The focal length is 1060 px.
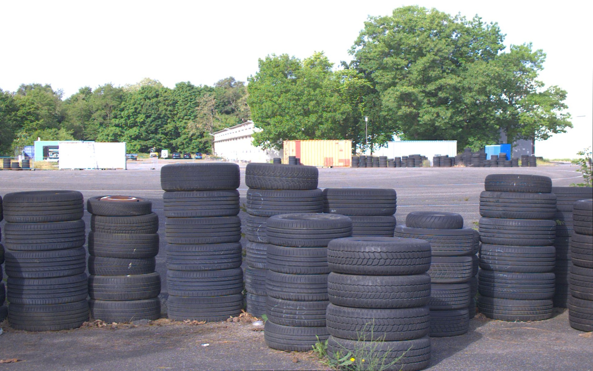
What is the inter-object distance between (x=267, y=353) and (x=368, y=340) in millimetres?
1331

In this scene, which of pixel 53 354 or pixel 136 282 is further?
pixel 136 282

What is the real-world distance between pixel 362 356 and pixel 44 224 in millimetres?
3207

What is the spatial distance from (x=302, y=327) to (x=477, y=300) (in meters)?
1.69

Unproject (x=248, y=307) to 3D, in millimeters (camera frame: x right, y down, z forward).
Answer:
(-386, 1042, 8826)

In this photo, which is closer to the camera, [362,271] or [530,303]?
[362,271]

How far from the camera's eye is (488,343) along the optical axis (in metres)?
8.12

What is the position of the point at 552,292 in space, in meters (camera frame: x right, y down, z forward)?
(2.14, 0.92, 8.78)

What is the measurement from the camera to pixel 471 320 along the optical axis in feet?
26.3

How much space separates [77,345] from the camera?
26.8ft

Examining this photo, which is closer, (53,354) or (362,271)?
(362,271)

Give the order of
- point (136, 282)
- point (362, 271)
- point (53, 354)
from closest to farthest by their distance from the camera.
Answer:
point (362, 271)
point (53, 354)
point (136, 282)

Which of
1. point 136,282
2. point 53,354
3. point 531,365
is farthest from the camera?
point 136,282

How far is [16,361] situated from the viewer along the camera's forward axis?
750 centimetres

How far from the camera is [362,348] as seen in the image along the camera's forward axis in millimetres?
6423

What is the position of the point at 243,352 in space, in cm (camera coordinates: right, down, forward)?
(-37, 123, 772)

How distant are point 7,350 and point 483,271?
12.3 feet

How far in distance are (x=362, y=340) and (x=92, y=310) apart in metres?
2.91

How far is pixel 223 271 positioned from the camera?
8732 mm

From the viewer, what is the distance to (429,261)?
262 inches

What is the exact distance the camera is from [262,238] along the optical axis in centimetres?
879

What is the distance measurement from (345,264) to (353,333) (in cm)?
43

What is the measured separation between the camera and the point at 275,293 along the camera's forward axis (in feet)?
28.5
